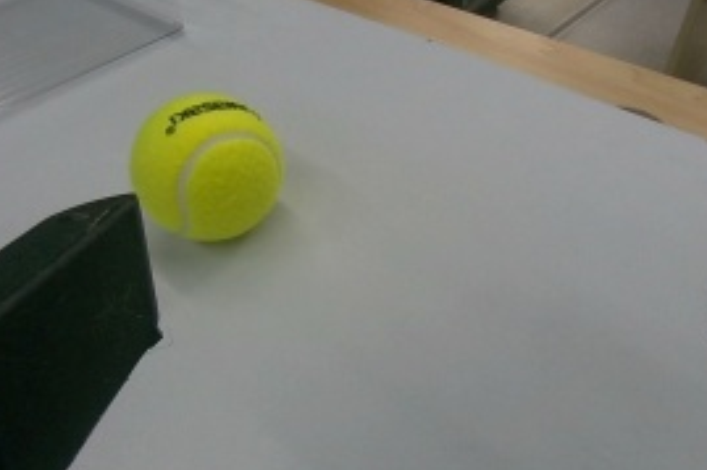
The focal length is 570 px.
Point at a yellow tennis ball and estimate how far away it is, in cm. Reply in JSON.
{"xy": [206, 150], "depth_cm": 23.4}
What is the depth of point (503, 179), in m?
0.310
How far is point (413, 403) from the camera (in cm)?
21.5
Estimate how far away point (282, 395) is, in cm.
21.8
